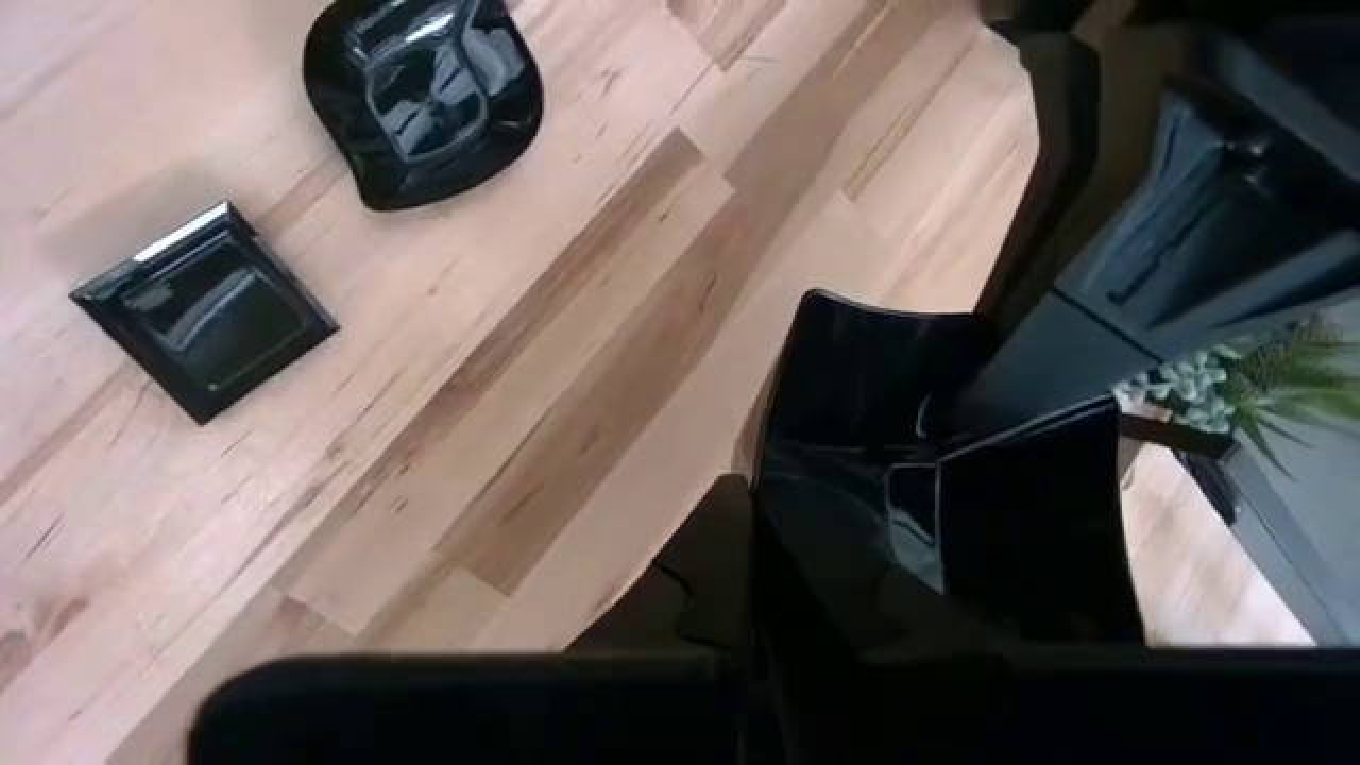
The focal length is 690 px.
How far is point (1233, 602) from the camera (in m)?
0.303
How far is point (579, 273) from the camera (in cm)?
32.9
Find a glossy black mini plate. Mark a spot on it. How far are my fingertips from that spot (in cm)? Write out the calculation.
Where the fingertips would meet: pixel (757, 499), depth: about 10.9 cm
Glossy black mini plate: pixel (200, 304), depth: about 26.3 cm
Forward = object depth - fingertip depth = 26.3 - 10.9 = 15.4 cm
Right of the fingertips: about -20.1 cm
Down from the fingertips: about -4.9 cm
Total distance = sqrt(forward^2 + right^2 + down^2) = sqrt(15.4^2 + (-20.1)^2 + (-4.9)^2) = 25.8 cm
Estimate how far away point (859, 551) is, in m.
0.076
